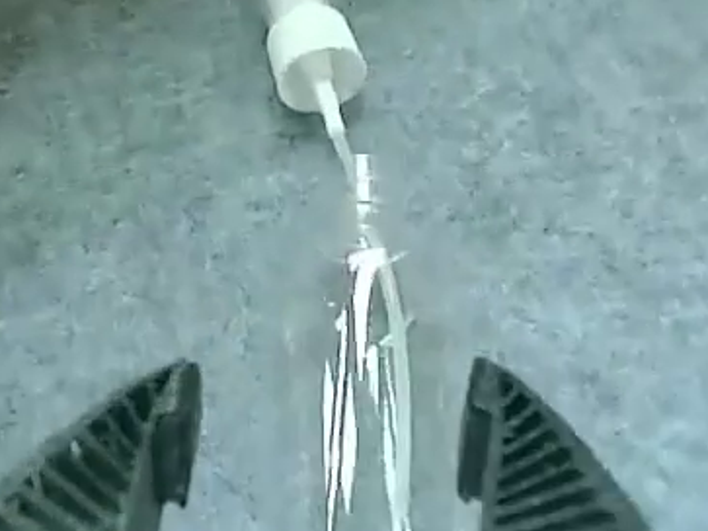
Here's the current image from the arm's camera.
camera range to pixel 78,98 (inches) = 10
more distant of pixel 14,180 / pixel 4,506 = pixel 14,180
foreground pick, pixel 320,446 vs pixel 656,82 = pixel 320,446
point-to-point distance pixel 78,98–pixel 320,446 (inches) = 5
